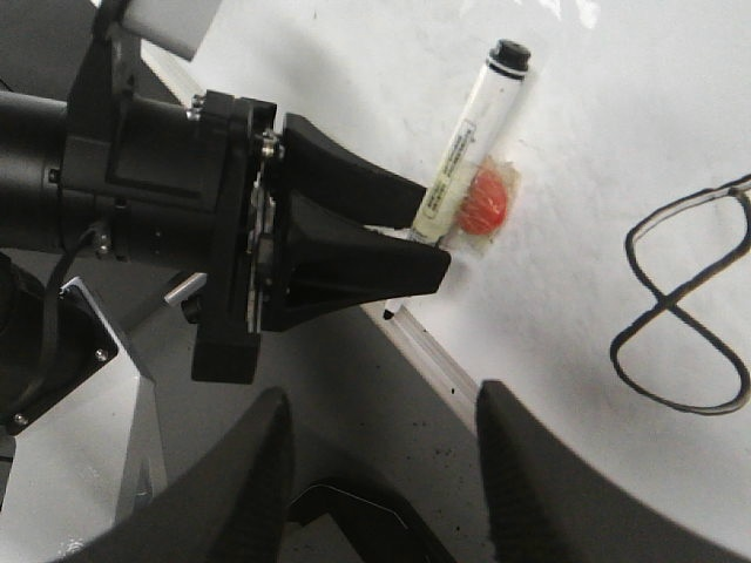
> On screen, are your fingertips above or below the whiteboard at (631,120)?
below
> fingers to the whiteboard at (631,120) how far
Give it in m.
0.149
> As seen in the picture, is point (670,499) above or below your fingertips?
below
